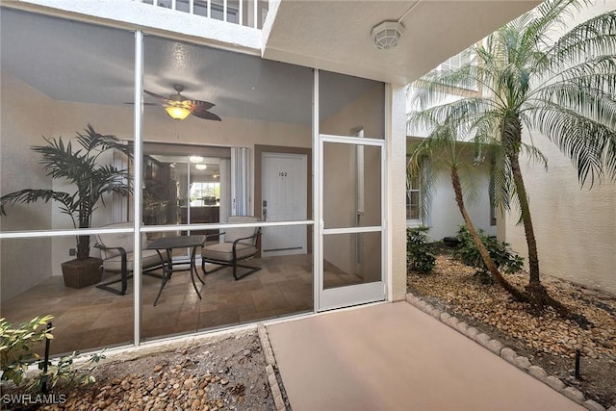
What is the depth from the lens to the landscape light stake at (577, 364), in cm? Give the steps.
Opposite edges: (578, 349), (577, 379)
Actual size across the line of sight ≈ 24.3 cm
Apparent size = √((578 − 577)² + (379 − 349)²) = 30 px
Focal length ≈ 230 px
Distance from the camera = focal length × actual size ÷ apparent size = 230 × 24.3 ÷ 30 = 186.3 cm
